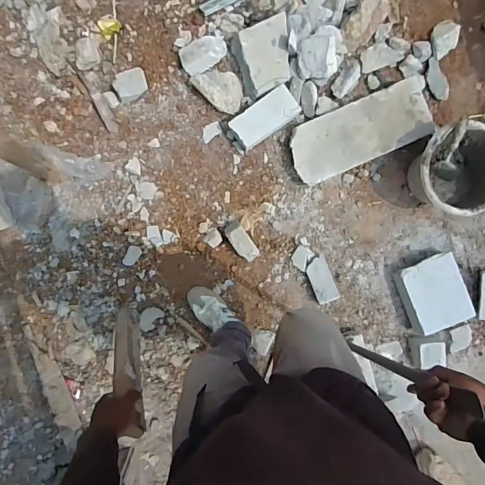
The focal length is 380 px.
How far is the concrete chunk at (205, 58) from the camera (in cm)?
130.4
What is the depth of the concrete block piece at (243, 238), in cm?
133.1
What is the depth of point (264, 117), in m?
1.274
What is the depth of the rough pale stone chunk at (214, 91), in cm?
132.4
